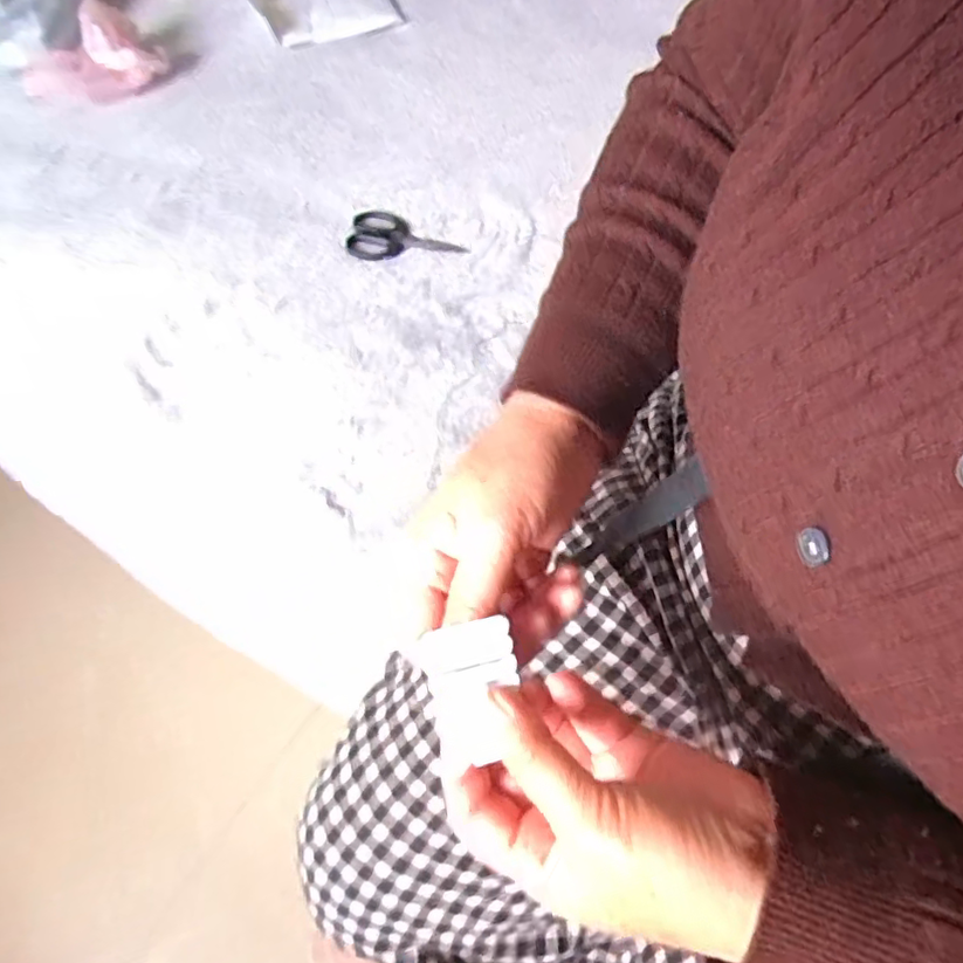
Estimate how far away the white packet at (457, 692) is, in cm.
26.2
